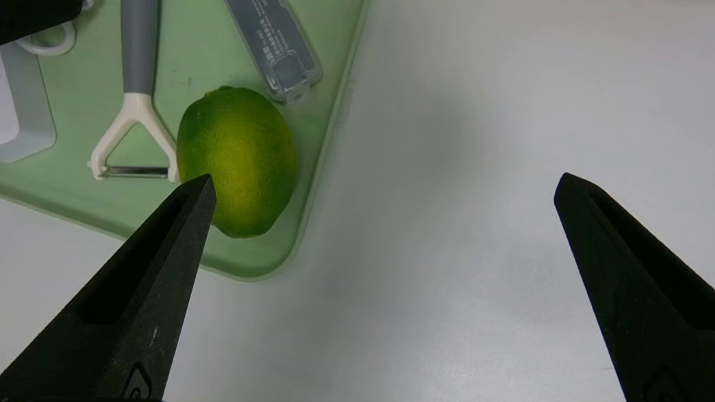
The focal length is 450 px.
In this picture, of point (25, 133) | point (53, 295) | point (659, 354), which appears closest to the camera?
point (659, 354)

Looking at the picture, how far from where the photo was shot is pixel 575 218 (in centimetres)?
10.9

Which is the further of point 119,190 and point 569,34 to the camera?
point 119,190

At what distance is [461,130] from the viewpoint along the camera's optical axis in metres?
0.271

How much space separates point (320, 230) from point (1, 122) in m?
0.223

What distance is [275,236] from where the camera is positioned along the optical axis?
0.285m

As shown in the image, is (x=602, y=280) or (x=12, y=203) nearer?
(x=602, y=280)

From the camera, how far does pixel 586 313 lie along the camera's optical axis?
0.255 metres

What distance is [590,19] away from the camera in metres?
0.263

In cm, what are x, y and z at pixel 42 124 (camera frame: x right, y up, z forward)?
(-22.1, 5.4, 30.4)

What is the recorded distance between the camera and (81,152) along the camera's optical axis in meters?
0.311

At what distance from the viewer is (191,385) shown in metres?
0.291

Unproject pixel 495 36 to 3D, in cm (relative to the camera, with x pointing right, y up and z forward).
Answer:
(8.3, 9.9, 27.1)

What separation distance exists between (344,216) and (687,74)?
0.691 feet

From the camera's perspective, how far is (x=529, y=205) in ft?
0.863

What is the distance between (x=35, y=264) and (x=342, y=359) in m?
0.235

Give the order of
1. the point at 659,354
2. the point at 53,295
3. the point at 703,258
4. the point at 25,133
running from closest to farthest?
the point at 659,354 → the point at 703,258 → the point at 25,133 → the point at 53,295

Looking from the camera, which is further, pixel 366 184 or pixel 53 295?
pixel 53 295

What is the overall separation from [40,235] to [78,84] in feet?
0.371

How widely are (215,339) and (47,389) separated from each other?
246 millimetres

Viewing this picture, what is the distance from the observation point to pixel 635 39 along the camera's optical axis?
259 millimetres

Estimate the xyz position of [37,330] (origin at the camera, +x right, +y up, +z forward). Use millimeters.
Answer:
(-232, -94, 313)

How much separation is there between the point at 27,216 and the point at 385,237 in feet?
0.864
